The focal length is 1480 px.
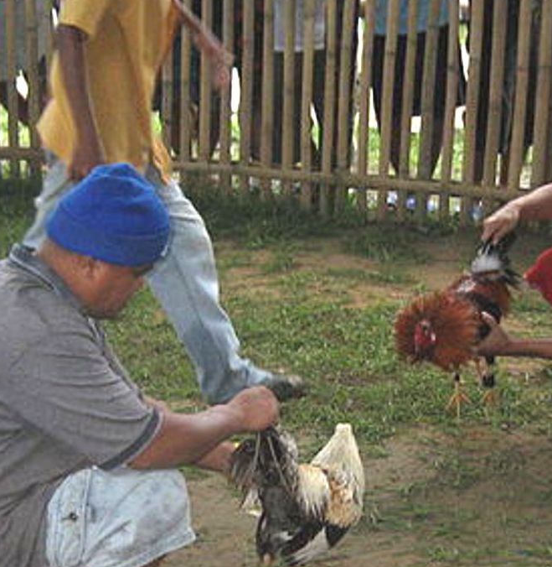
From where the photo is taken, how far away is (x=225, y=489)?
4955 mm

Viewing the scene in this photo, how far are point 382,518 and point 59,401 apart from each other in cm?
163

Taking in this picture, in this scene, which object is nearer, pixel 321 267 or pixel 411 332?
pixel 411 332

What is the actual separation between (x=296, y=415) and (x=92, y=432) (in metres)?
2.21

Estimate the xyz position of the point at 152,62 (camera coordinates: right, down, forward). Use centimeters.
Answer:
(-40, -73, 489)

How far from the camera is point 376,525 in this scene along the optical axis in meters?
4.65

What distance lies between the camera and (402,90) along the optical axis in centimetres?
824

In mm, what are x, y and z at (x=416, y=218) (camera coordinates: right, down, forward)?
(786, -363, 8265)

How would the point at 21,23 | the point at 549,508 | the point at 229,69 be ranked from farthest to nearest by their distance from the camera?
the point at 21,23 → the point at 229,69 → the point at 549,508

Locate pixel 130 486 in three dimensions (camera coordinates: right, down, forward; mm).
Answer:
(-347, 482, 3554)

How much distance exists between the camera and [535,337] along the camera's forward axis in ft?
21.2

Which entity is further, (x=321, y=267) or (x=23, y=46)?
(x=23, y=46)

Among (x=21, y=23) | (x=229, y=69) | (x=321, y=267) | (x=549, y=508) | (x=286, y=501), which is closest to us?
(x=286, y=501)

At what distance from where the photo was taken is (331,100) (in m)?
8.29

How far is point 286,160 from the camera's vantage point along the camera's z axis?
8.41 metres

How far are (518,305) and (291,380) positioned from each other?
1.84m

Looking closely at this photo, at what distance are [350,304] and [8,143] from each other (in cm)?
317

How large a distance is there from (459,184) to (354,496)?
4.19 m

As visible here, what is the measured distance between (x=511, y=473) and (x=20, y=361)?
7.28ft

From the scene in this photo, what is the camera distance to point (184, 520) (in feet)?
11.9

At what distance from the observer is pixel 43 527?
3.54 meters

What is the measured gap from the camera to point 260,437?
12.6 ft
